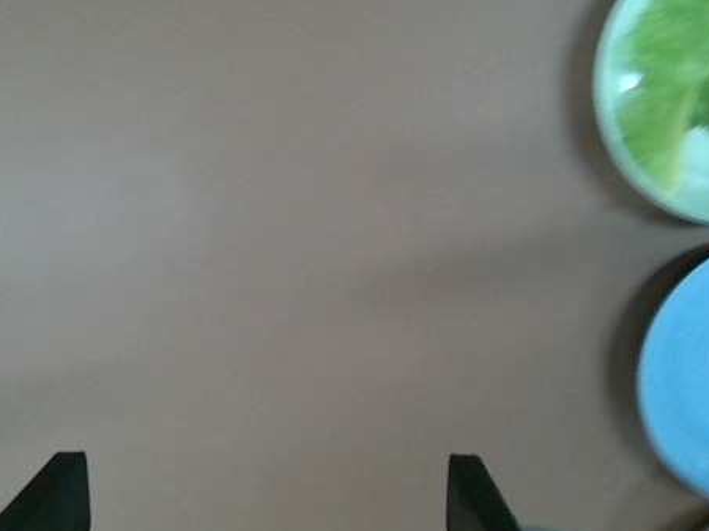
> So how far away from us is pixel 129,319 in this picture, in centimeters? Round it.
44 centimeters
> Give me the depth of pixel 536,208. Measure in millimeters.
451 millimeters
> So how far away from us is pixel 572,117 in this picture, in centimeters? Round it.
44 centimeters
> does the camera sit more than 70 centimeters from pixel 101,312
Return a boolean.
false
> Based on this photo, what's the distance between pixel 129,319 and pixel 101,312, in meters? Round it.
0.02 meters
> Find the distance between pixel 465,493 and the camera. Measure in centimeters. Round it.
13 centimeters
